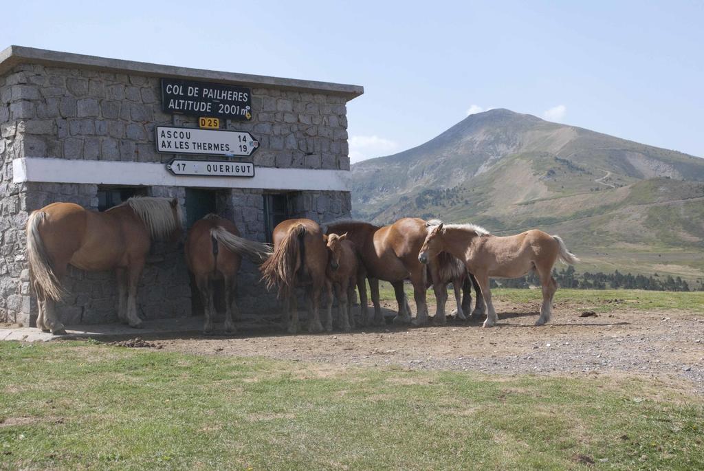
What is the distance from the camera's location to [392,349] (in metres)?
9.59

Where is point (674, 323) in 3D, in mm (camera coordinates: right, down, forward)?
(4862, 1328, 11516)

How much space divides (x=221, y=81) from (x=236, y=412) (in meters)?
8.80

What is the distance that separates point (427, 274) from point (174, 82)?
18.1 ft

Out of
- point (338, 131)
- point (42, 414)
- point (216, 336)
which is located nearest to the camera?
point (42, 414)

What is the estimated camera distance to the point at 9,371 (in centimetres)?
778

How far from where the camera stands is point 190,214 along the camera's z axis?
14.1 m

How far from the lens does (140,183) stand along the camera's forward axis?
1290 centimetres

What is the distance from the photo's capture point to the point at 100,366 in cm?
818

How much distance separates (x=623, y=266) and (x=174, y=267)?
7040 cm

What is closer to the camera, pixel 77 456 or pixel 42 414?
pixel 77 456

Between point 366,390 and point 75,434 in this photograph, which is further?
point 366,390

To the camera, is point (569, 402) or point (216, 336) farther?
point (216, 336)

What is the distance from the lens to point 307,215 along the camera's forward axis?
15.0 m

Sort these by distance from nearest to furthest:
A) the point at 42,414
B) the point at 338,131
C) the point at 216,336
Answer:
the point at 42,414 < the point at 216,336 < the point at 338,131

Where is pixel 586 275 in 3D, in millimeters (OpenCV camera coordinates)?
(16015, 2728, 52188)

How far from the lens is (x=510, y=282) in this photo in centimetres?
3750

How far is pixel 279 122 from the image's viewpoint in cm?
1466

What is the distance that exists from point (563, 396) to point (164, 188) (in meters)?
8.61

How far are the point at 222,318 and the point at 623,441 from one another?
882 cm

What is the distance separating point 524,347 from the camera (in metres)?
9.39

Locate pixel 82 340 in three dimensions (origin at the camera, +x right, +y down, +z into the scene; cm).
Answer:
(-368, 144, 1043)

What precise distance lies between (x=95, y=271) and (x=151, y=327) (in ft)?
4.30
